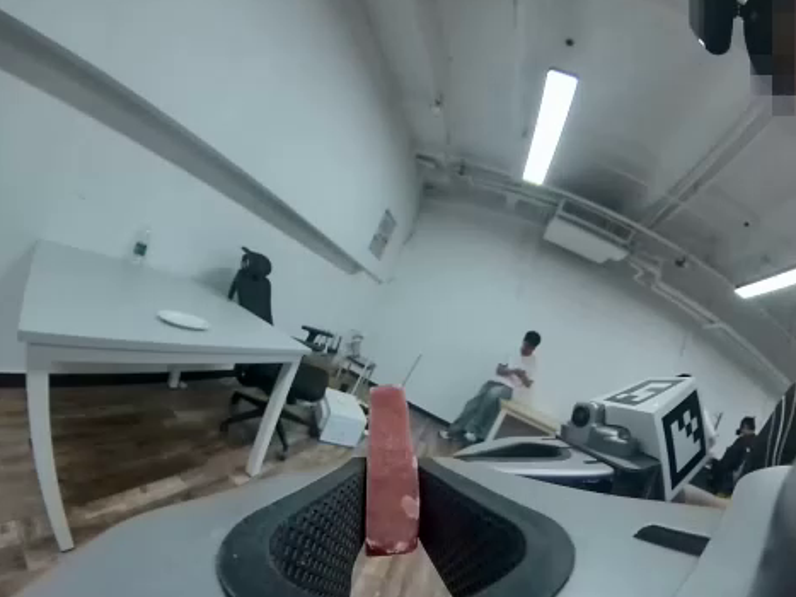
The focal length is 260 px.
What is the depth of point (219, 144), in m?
1.058
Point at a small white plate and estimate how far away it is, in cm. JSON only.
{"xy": [183, 323], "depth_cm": 69.7}
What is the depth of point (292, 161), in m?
1.517
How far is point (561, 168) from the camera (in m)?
2.056
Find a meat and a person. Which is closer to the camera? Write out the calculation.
Meat: at (392, 471), depth ≈ 9.9 cm
Person: at (501, 386), depth ≈ 268.6 cm
Depths: 9.9 < 268.6
Answer: meat
